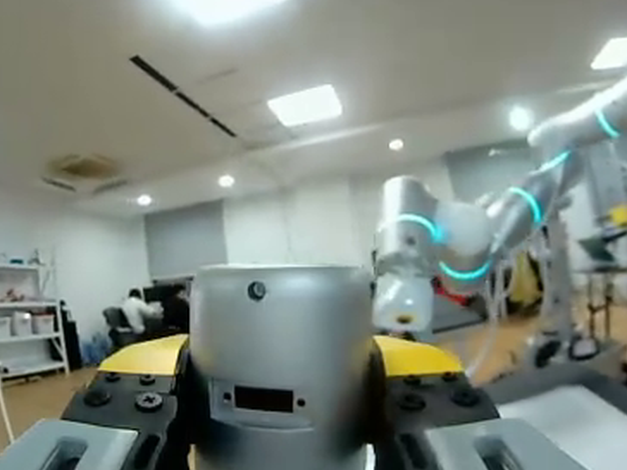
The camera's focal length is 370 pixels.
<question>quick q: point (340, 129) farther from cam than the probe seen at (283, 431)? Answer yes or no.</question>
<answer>yes</answer>
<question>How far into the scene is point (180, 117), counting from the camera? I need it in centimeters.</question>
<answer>309 centimeters</answer>
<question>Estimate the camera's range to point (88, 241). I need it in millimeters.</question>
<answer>4885 millimeters</answer>
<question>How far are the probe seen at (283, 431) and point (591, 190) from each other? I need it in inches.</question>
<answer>244 inches</answer>
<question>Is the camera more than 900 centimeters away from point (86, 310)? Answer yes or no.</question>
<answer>no</answer>
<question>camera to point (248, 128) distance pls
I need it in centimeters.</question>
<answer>361 centimeters</answer>
